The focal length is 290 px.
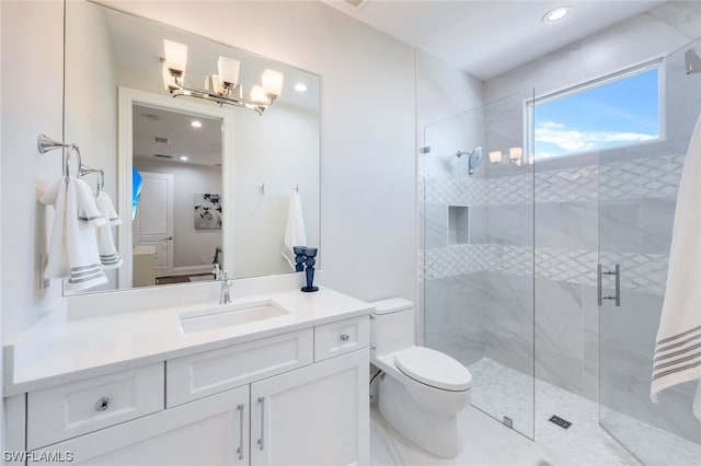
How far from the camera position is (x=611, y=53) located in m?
2.02

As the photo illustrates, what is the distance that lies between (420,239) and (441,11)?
155 centimetres

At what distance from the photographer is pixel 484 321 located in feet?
8.58

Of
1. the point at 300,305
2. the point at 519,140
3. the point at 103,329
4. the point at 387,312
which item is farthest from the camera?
the point at 519,140

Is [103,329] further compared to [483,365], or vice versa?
[483,365]

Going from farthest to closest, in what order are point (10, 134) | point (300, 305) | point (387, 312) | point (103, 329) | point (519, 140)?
point (519, 140), point (387, 312), point (300, 305), point (103, 329), point (10, 134)

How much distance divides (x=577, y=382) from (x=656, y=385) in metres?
1.39

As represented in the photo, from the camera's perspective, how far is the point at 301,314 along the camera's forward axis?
125cm

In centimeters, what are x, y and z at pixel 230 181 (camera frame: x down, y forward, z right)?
(-28, 157, -66)

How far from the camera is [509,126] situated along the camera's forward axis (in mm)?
2283

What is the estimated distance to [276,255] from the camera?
1.70 meters

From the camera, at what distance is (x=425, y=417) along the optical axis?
1633 mm

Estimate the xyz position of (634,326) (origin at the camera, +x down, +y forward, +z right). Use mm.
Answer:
(580, 1780, 1762)

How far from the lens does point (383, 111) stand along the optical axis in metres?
2.10

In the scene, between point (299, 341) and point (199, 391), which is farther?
point (299, 341)

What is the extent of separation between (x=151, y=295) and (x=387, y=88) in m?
1.97

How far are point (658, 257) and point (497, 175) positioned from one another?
1173mm

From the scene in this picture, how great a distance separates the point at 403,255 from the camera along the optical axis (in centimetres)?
222

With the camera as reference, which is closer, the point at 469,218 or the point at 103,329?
the point at 103,329

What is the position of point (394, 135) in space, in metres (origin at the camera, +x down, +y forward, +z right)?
(-0.74, 2.16, 0.33)

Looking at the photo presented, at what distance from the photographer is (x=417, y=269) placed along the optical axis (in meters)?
2.30

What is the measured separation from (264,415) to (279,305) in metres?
0.46

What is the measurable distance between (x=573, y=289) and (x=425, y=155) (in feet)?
5.06
